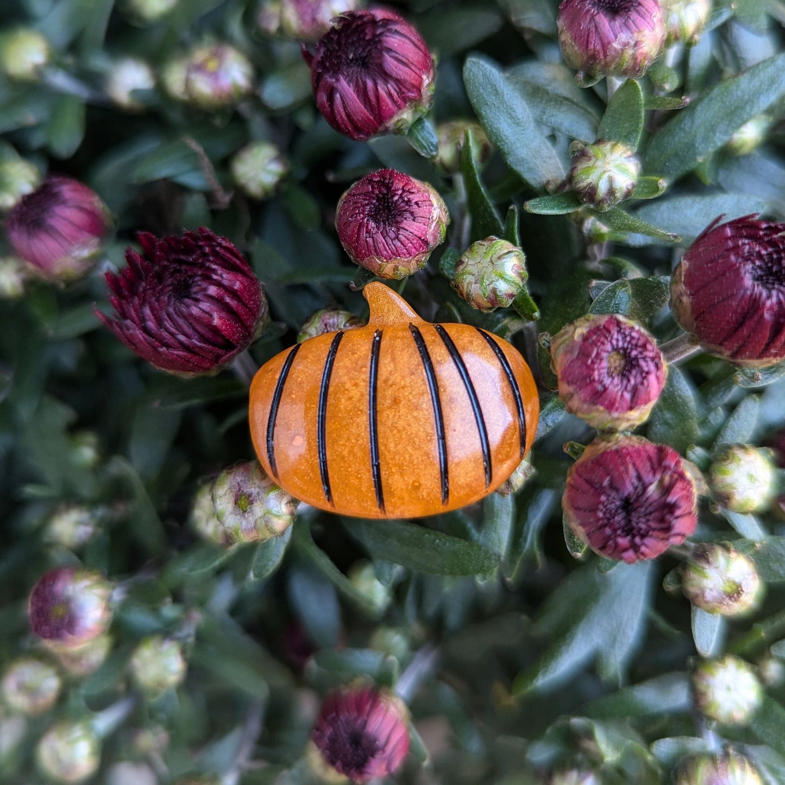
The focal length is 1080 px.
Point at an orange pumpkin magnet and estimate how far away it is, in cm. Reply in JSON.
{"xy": [394, 413], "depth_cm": 10.2}
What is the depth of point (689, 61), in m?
0.13
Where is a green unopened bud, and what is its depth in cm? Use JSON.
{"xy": [251, 504], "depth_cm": 11.9}
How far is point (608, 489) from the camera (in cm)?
10.3
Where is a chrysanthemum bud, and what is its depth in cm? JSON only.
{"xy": [187, 302], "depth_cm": 11.0}
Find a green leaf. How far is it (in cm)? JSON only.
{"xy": [422, 548], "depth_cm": 12.4}
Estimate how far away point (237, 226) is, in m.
0.14
